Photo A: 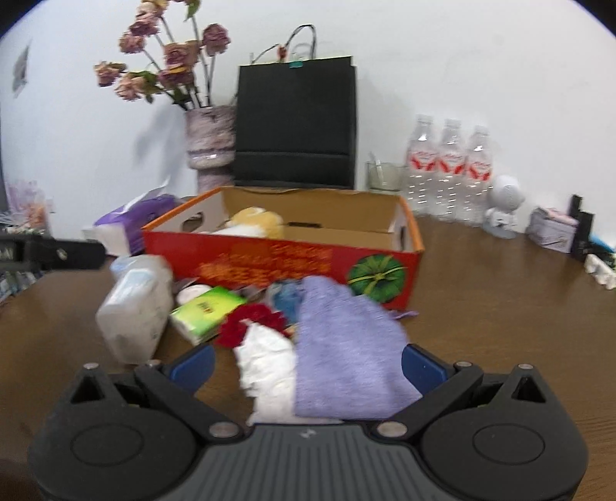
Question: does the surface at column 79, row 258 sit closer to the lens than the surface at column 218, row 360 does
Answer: Yep

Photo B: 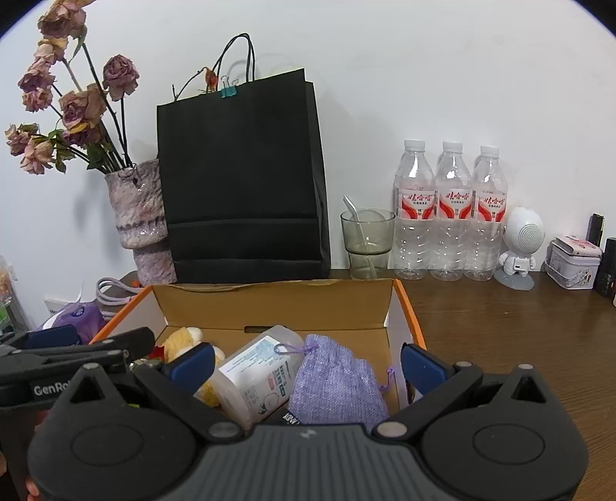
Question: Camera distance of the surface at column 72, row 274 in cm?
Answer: It's 71.1 cm away.

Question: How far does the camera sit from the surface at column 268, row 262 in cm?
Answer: The depth is 41.4 cm.

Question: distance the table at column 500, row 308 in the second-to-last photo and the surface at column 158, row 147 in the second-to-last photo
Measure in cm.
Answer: Around 92.5 cm, point to point.

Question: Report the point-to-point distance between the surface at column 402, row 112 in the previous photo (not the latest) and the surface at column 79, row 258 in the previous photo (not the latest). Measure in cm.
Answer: 61.8 cm or so.

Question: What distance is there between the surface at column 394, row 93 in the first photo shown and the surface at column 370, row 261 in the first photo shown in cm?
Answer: Estimated: 46.4 cm.

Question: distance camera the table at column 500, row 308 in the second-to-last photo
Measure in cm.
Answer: Roughly 29.0 cm.

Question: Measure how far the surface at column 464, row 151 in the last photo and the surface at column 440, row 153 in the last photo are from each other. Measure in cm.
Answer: roughly 4.4 cm

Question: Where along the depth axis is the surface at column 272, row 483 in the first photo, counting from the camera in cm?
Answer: The depth is 4.0 cm.

